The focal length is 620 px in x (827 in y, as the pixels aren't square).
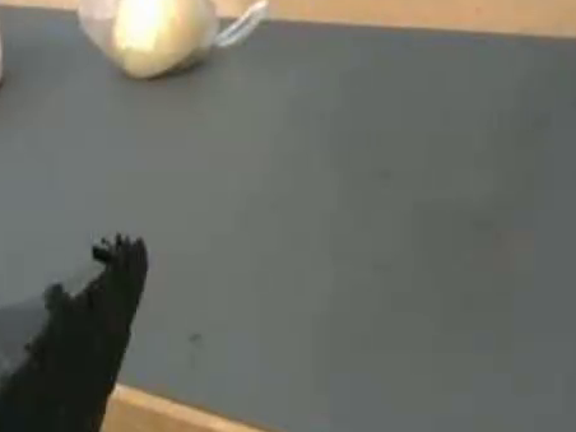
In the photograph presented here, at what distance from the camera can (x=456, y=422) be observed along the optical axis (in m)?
0.239

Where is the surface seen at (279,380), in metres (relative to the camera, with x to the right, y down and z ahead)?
(-0.002, 0.055, 0.271)

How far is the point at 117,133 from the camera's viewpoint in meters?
0.484

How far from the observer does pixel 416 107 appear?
0.452m

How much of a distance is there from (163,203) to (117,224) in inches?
1.19

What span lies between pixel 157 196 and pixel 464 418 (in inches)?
9.25

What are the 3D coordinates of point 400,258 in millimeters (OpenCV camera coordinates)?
(62, 17, 323)

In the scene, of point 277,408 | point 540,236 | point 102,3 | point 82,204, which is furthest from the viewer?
point 102,3

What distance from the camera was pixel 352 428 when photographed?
0.245 m

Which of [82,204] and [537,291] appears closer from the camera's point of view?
[537,291]

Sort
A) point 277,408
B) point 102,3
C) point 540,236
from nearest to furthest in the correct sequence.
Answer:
point 277,408 < point 540,236 < point 102,3

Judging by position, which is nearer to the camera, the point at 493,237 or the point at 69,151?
the point at 493,237

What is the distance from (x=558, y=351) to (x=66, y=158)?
352 millimetres

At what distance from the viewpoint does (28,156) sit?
47.2cm

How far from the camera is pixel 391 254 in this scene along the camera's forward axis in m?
0.326

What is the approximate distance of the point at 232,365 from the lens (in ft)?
0.925

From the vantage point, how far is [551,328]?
0.269 m

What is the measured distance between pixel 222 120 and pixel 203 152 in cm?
4.2

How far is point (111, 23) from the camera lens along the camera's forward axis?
0.539 metres

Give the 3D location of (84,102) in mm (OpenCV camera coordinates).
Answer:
(-168, -71, 539)

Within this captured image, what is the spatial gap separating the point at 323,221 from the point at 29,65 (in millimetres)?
398

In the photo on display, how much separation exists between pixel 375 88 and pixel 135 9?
0.205 metres
